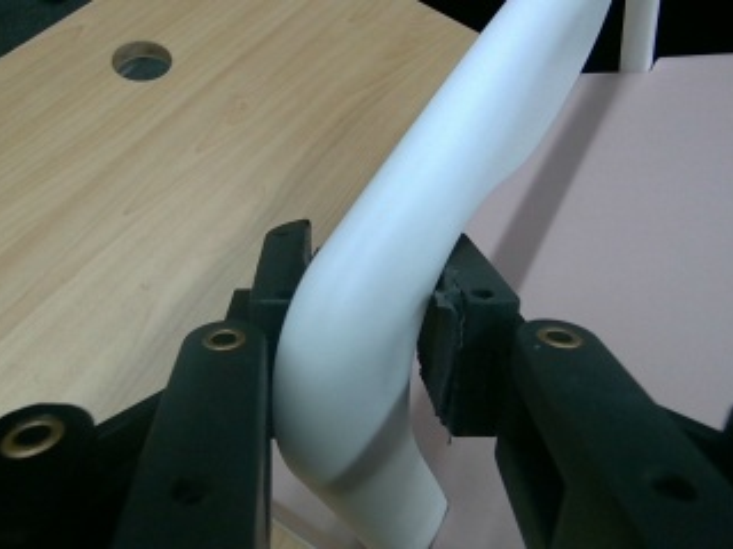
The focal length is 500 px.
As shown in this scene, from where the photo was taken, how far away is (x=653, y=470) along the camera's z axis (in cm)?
5.6

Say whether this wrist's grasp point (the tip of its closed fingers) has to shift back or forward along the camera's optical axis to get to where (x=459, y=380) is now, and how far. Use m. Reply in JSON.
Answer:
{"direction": "back", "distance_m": 0.019}

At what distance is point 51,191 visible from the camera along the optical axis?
339 mm

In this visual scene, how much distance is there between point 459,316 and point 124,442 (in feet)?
0.184

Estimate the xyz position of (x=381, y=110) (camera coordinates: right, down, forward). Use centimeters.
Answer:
(1.2, -14.3, 43.7)

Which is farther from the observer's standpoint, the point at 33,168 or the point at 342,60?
the point at 342,60

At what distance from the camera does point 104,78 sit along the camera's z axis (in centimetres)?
39.4

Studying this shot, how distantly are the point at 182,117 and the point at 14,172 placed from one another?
12.9 cm

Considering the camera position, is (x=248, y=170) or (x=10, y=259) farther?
(x=248, y=170)

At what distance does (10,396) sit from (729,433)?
1.089ft

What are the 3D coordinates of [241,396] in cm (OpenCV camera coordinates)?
(-1.7, 1.6, 6.5)

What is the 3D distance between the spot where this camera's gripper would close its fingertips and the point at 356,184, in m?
0.297

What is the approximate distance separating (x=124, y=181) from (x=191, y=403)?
34.2cm

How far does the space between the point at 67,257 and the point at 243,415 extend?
1.046 feet

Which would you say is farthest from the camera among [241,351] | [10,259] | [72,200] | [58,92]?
[58,92]

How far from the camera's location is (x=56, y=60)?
39.2 centimetres

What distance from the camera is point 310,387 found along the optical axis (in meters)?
0.086

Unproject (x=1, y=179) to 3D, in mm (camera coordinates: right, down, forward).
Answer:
(-262, -68, 335)

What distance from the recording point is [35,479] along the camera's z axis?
5.2cm

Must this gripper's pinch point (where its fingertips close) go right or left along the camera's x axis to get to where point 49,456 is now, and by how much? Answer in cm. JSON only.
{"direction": "left", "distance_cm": 3.3}

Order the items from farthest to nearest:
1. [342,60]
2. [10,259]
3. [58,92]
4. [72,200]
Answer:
[342,60]
[58,92]
[72,200]
[10,259]

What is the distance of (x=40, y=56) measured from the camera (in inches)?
15.35

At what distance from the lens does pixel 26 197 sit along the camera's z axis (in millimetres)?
332

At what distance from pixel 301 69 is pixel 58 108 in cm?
20.3

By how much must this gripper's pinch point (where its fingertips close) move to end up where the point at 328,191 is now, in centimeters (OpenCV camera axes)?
(-2.6, -6.1, 28.0)

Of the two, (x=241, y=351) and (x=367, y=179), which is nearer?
(x=241, y=351)

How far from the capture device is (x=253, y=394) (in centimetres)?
6.6
